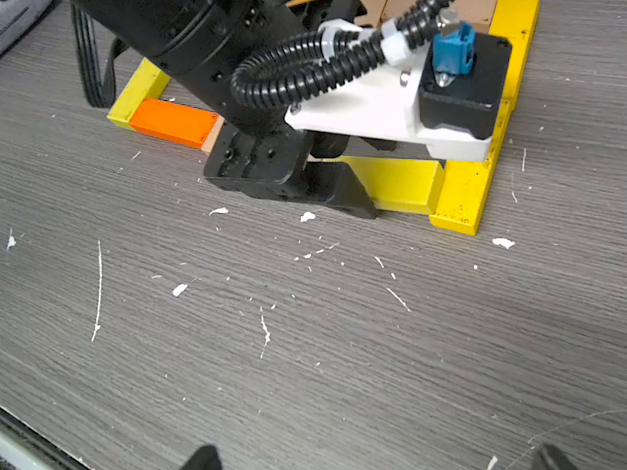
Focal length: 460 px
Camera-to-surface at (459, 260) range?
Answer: The camera is separated from the surface at (459, 260) by 26.7 cm.
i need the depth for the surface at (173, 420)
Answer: The camera sees the surface at (173, 420) at a depth of 31.5 cm.
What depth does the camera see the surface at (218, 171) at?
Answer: The surface at (218, 171) has a depth from the camera of 23.5 cm.
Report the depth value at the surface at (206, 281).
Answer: The camera sees the surface at (206, 281) at a depth of 34.3 cm.
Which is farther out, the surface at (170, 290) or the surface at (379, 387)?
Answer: Comparing the surface at (170, 290) with the surface at (379, 387), the object at greater depth is the surface at (170, 290).
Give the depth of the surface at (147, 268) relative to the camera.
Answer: The photo places the surface at (147, 268) at a depth of 37.1 cm.
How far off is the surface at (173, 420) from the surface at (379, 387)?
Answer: A string stretched from the surface at (379, 387) to the surface at (173, 420) would measure 13.7 cm.
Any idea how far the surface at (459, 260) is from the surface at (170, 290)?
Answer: The surface at (459, 260) and the surface at (170, 290) sit about 20.8 cm from each other.
